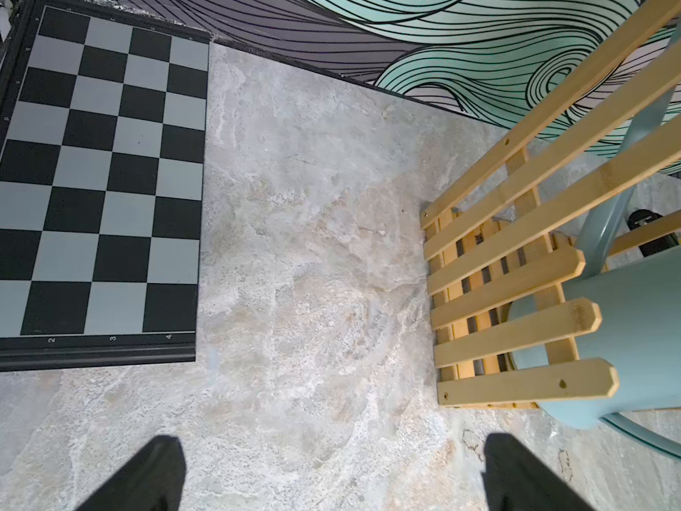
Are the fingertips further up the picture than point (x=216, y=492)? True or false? True
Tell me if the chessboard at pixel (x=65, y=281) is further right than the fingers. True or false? False
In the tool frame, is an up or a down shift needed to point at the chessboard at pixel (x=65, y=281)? Down
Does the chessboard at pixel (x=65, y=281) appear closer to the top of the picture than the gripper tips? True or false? True
